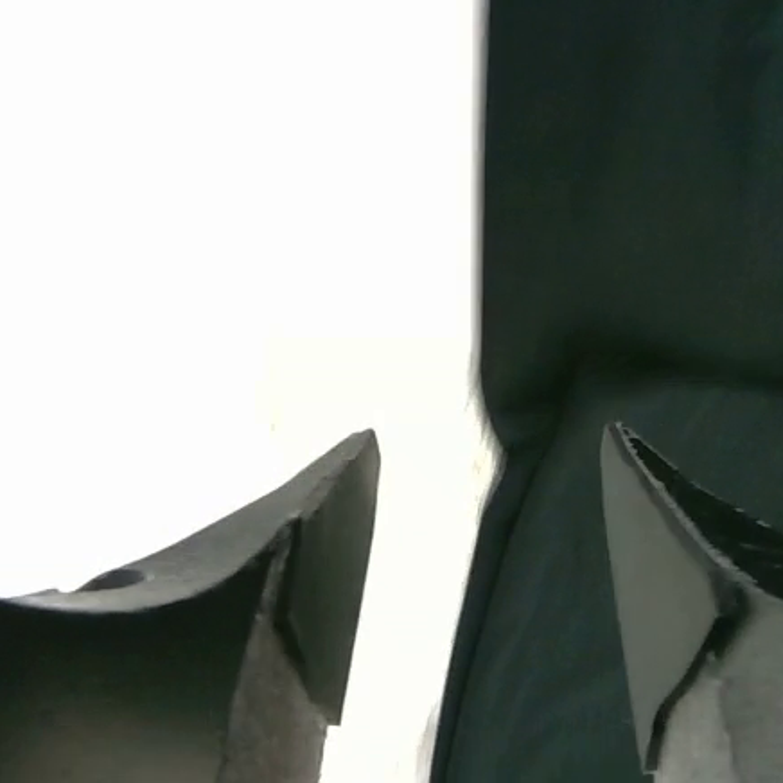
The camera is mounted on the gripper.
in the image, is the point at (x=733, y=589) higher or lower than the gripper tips lower
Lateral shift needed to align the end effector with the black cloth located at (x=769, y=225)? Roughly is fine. 0.09 m to the right
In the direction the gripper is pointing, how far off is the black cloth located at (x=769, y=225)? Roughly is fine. about 0.10 m
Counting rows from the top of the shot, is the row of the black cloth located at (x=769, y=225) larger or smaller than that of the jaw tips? smaller
